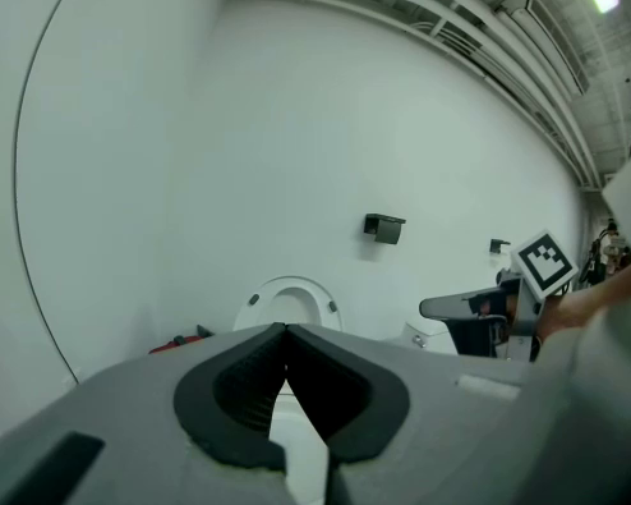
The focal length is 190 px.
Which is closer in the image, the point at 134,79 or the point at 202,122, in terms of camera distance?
the point at 134,79

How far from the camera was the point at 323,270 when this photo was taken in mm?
1009

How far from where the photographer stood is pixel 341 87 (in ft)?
2.851

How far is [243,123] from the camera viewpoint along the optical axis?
806 mm

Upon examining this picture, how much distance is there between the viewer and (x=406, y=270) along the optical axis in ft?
3.645

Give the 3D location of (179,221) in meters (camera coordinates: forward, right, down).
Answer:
(0.821, -0.685, -0.145)

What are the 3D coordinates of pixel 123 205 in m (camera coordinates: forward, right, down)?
(0.488, -0.700, -0.158)

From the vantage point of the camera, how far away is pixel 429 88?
3.200 ft

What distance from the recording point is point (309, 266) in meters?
0.991

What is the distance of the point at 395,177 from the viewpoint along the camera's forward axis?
1011mm

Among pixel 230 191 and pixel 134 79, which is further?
pixel 230 191

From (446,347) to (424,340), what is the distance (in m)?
0.178

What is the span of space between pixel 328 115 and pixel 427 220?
0.825 metres

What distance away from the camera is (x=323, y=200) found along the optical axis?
37.46 inches

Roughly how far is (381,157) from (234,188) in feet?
2.636

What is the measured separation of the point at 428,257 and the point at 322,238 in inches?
26.91

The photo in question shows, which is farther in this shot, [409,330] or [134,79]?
[409,330]

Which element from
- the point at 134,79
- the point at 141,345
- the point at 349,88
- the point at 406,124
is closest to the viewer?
the point at 134,79

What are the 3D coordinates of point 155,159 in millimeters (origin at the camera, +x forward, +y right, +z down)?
(616, -704, -405)

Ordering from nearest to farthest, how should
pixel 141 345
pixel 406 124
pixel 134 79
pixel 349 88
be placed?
pixel 134 79 → pixel 141 345 → pixel 349 88 → pixel 406 124

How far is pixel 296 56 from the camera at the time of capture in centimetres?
78.7

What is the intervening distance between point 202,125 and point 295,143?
0.507 metres

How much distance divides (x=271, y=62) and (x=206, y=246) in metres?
1.103
